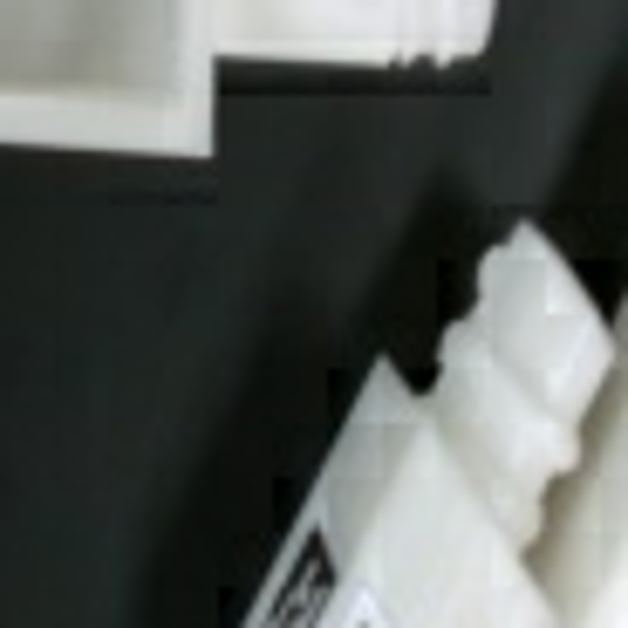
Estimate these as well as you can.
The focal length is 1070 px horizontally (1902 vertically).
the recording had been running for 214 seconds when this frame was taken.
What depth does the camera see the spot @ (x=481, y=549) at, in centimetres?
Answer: 17.4 centimetres.
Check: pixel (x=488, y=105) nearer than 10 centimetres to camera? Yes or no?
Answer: No.
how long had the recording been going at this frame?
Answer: 214 seconds
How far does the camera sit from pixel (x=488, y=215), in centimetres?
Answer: 20.1 centimetres.
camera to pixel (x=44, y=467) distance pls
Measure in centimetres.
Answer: 19.0 centimetres.
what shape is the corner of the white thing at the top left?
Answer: squared off, like a right angle
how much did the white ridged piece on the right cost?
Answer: can't tell, the photo doesn't show any price.
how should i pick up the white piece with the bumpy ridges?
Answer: grip it gently on a smooth part so you don't damage the ridges.
